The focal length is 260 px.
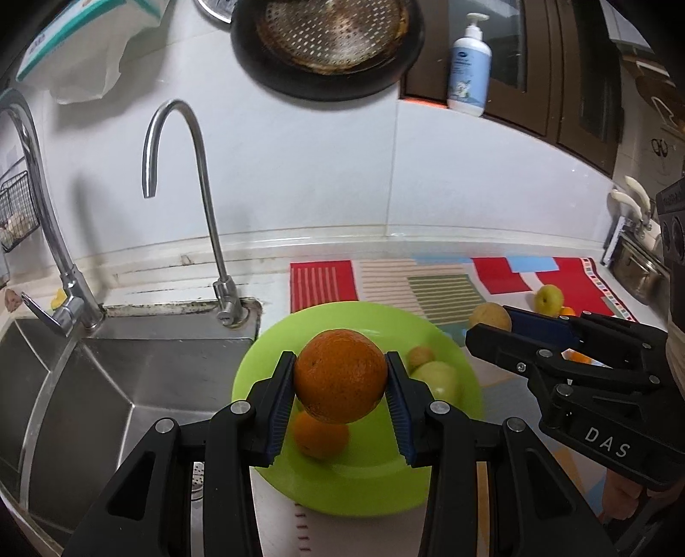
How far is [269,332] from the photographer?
0.26 meters

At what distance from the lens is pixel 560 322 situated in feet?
0.37

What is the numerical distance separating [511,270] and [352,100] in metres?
0.38

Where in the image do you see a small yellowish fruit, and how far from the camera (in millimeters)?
[420,355], 235 millimeters

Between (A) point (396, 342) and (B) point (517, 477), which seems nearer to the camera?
(B) point (517, 477)

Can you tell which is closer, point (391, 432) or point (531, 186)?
point (391, 432)

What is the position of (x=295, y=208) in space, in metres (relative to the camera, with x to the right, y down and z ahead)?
(-0.062, -0.115, 0.350)

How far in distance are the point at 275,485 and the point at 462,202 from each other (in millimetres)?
434

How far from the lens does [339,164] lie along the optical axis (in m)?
0.32

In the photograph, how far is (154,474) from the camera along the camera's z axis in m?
0.04

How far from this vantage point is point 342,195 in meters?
0.35

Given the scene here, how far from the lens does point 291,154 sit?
0.991 ft

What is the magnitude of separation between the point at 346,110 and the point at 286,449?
14.34 inches

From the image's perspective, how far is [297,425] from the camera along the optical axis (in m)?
0.16

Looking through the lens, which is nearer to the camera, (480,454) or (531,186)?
(480,454)

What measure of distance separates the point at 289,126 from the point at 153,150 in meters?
0.22

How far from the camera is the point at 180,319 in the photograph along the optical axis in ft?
1.05

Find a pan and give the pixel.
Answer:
(325, 38)

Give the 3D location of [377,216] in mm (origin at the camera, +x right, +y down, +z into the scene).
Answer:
(56, -111, 374)

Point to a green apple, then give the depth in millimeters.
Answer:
(438, 378), 190 millimeters

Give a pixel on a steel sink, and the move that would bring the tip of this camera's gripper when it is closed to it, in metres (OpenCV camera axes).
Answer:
(128, 377), offset (-0.364, 0.114, 0.196)

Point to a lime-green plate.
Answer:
(355, 484)
